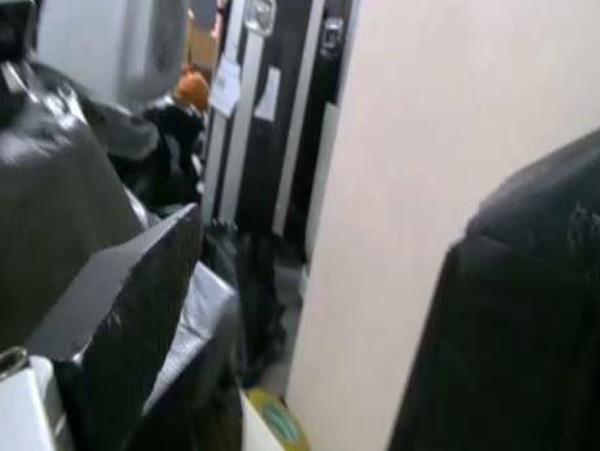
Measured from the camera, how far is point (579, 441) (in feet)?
0.818

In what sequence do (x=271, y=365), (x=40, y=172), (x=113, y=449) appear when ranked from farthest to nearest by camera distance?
(x=271, y=365) > (x=40, y=172) > (x=113, y=449)

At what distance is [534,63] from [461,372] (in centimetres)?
24.3

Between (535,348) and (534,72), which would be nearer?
(535,348)

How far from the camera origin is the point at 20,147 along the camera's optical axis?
243mm

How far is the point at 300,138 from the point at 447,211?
30.86 inches

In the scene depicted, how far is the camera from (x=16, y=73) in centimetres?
25.5

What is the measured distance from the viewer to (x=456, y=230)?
1.497 ft

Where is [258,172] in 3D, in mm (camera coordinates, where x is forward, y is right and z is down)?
(1201, -114, -112)

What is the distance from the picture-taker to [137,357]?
0.302 ft

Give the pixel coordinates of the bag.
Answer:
(42, 207)

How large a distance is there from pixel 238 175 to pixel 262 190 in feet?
0.240

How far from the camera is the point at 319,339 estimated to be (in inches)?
29.07

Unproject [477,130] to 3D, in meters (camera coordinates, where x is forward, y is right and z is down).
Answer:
(0.442, 0.193, -0.077)

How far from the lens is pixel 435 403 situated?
0.299m

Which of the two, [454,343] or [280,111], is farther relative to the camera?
[280,111]

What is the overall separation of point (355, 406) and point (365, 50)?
1.398 ft

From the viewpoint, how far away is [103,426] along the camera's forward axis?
0.080 metres
